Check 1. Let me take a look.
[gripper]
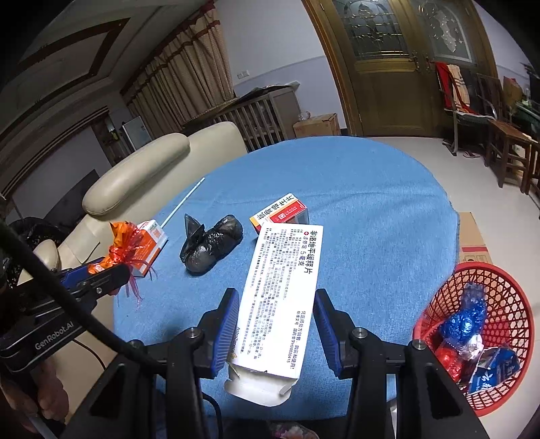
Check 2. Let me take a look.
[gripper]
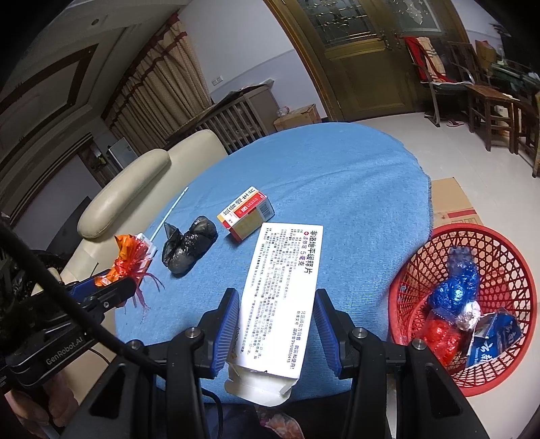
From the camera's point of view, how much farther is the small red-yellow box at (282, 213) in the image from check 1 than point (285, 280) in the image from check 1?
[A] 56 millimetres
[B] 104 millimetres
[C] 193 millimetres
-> [C]
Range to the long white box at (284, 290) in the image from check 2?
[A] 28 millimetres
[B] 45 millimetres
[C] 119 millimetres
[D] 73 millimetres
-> [C]
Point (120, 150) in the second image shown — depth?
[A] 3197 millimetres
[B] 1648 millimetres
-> [A]
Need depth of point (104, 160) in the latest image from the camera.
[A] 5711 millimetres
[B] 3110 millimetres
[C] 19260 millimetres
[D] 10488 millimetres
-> [B]
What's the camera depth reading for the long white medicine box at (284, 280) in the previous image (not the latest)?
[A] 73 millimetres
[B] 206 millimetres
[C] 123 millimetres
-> [C]
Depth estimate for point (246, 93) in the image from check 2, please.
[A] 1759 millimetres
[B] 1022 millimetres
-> [A]
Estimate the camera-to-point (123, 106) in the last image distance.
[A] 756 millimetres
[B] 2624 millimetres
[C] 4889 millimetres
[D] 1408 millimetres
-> [B]
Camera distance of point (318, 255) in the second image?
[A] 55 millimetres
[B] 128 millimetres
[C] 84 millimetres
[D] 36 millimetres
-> [B]
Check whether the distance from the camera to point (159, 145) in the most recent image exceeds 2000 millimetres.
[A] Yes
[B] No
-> [A]
